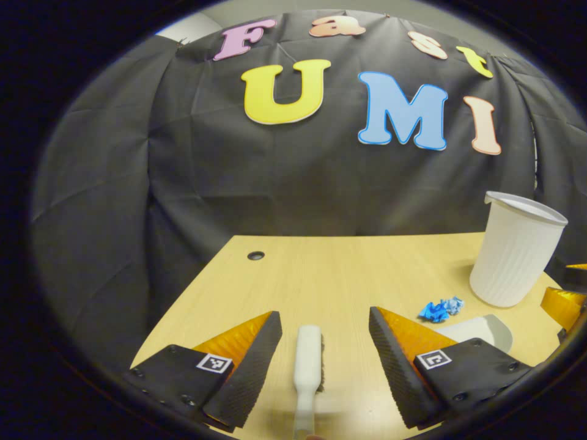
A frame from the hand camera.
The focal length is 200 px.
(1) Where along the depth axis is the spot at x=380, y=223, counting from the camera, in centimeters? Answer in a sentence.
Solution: The spot at x=380, y=223 lies at roughly 55.9 cm from the camera.
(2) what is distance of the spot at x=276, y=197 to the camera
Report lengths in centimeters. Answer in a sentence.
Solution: The camera is separated from the spot at x=276, y=197 by 57.4 cm.
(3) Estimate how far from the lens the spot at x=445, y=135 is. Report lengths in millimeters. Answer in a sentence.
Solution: The depth of the spot at x=445, y=135 is 406 mm.
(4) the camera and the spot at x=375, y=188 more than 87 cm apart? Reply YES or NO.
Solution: NO.
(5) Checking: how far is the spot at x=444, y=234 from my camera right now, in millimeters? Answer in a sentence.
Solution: Along the camera's viewing axis, the spot at x=444, y=234 is 535 mm out.
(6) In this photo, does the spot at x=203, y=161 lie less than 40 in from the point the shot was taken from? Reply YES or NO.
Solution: YES.
